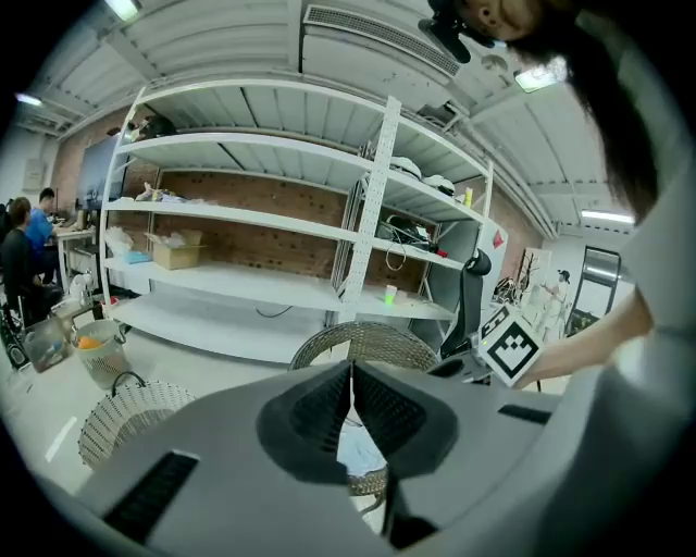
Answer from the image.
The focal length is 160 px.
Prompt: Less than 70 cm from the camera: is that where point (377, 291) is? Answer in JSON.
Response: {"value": false}

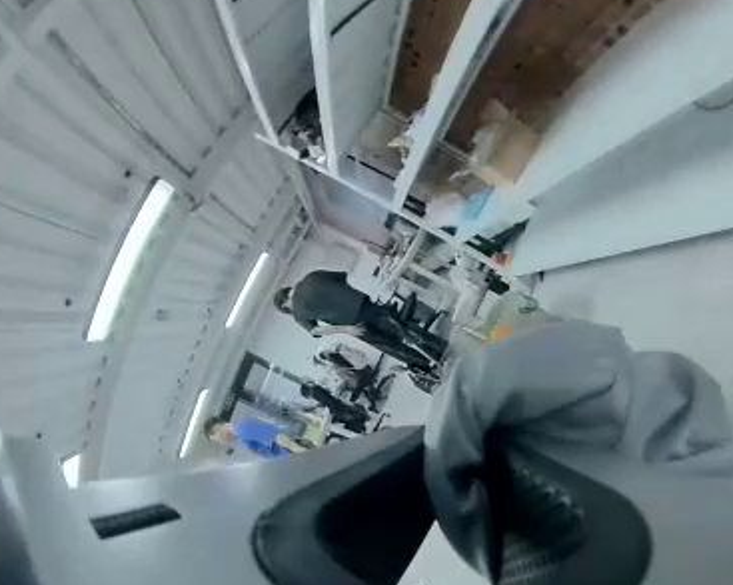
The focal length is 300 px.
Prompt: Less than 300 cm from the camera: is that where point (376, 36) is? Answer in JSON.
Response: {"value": true}

